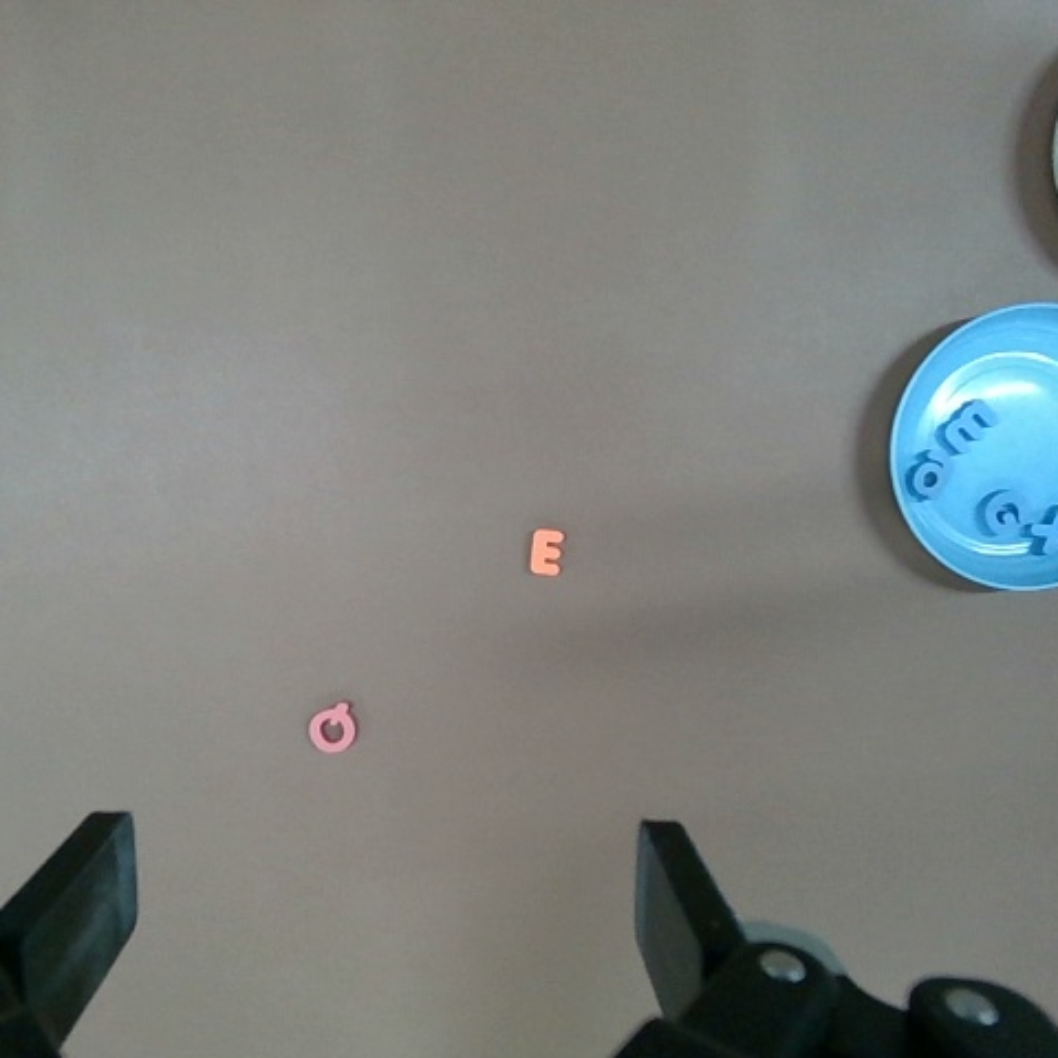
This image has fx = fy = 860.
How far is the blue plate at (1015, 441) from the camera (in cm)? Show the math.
True size ~ 19.5 cm
Edges: (1015, 307), (1015, 589)
Size in pixels = 589 - 307 = 282 px
Distance from the camera = focal length * true size / size in pixels = 860 * 19.5 / 282 = 59.5 cm
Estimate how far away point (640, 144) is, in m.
0.593
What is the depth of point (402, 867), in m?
0.638
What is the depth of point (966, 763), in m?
0.631
